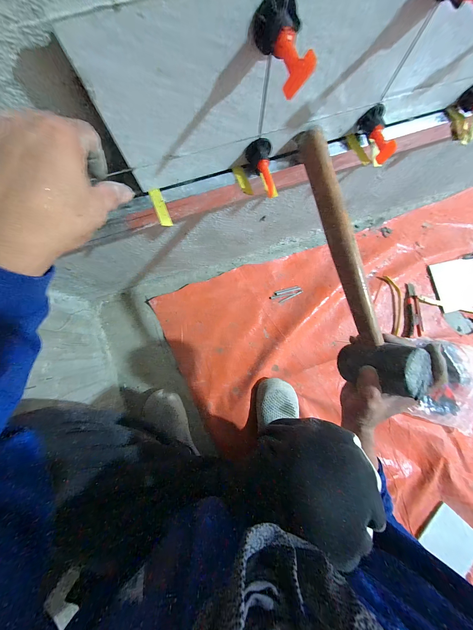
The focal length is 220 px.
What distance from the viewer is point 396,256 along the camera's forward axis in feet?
2.257

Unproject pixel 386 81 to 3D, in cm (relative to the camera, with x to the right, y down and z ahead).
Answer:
(16.4, -25.5, 24.1)

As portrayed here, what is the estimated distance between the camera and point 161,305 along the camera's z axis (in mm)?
633

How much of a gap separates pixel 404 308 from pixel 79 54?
81.3 cm

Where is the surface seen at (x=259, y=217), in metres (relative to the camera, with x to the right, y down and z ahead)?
(0.049, -0.211, 0.477)

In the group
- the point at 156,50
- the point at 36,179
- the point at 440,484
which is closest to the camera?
the point at 36,179

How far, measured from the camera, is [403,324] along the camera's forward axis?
0.659 meters

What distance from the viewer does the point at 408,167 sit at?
480mm

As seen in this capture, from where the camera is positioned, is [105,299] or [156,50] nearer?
[156,50]

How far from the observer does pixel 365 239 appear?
0.699 meters

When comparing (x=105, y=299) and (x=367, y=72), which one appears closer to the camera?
(x=367, y=72)

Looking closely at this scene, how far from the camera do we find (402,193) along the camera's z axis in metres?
0.604

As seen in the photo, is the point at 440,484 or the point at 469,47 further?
the point at 440,484

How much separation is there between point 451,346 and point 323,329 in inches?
14.23

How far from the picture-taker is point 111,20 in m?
0.138

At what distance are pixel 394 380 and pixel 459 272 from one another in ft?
2.389

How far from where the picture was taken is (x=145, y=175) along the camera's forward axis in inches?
9.92

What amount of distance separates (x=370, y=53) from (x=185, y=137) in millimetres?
191

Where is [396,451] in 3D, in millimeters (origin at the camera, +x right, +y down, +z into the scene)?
(453, 387, 626)

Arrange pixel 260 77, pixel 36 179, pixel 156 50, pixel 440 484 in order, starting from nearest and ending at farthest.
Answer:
pixel 36 179, pixel 156 50, pixel 260 77, pixel 440 484

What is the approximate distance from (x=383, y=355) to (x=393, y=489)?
60.4 centimetres

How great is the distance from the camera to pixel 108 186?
0.194m

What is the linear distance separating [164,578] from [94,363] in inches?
16.53
